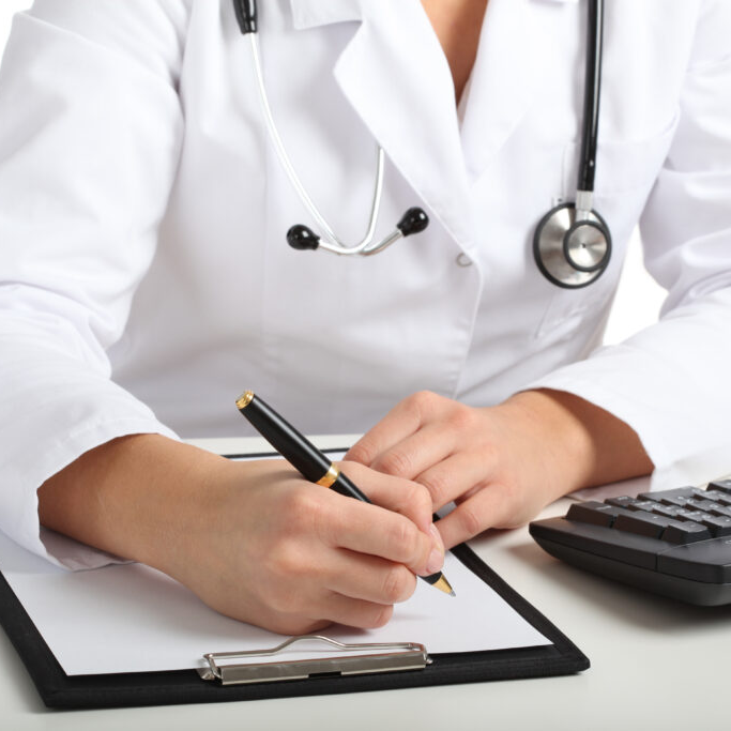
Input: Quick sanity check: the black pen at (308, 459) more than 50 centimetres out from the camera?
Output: yes
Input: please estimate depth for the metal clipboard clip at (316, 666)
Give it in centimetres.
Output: The camera is 65.9 centimetres from the metal clipboard clip at (316, 666).
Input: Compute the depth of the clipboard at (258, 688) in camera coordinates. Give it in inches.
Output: Its depth is about 25.4 inches.
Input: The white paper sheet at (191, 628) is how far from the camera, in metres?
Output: Its depth is about 0.700 metres.
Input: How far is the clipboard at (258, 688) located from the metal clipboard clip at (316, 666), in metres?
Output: About 0.027 metres, straight-line.
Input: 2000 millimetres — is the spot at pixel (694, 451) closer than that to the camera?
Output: yes
